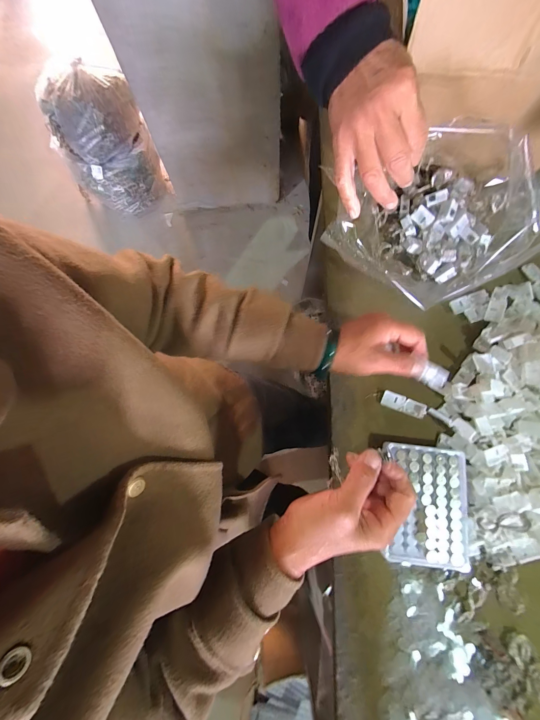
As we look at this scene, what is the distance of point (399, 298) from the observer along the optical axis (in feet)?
1.305

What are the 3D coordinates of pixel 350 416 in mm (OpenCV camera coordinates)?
(109, 76, 374)

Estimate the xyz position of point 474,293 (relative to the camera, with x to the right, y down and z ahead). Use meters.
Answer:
(0.293, -0.095, 0.397)

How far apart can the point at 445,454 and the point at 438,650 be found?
21.5 centimetres

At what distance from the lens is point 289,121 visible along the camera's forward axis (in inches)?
44.49

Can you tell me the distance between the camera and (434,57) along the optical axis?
29.5 cm

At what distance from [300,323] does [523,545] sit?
35.4cm

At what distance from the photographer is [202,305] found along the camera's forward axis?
0.298 meters

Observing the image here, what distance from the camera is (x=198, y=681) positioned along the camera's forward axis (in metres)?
0.237

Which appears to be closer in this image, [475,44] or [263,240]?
[475,44]

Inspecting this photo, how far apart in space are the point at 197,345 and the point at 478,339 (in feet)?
1.234

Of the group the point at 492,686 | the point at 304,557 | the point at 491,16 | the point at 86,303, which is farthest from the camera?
the point at 492,686

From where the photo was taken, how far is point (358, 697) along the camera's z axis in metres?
0.304

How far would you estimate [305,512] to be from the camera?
24.9 cm

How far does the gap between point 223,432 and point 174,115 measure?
3.303 feet

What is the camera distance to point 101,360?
7.40 inches

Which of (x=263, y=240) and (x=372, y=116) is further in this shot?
(x=263, y=240)

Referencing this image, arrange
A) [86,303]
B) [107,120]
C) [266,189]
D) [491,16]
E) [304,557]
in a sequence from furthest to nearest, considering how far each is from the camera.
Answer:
[266,189], [107,120], [491,16], [304,557], [86,303]

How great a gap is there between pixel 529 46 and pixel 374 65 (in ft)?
0.633

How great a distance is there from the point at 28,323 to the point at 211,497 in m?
0.193

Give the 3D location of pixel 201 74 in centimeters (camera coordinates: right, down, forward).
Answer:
(-18.6, -77.4, 75.0)

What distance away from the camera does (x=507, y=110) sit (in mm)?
331
